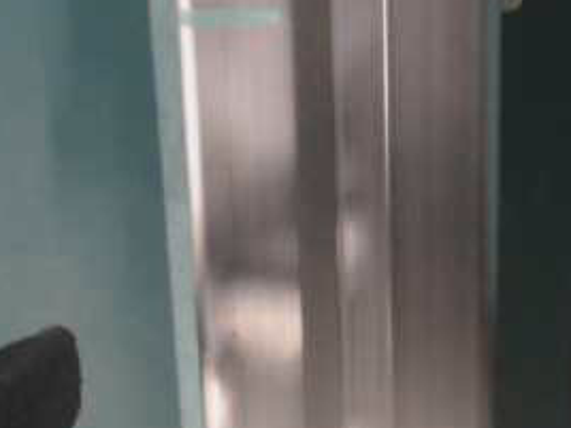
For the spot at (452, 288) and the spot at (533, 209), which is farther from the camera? the spot at (533, 209)
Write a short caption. Blurred view of shiny metal panels beside a teal surface.
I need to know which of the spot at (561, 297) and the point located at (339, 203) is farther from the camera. the spot at (561, 297)
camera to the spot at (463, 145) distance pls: 13.6 cm
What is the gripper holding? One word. Nothing
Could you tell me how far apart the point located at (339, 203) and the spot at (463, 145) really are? 1.4 cm
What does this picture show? A blurry close-up of vertical brushed-metal panels between a teal surface on the left and a dark area on the right, with a dark rounded tip at the lower left.
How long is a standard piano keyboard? A standard 88-key piano keyboard is about 1.2 metres long.
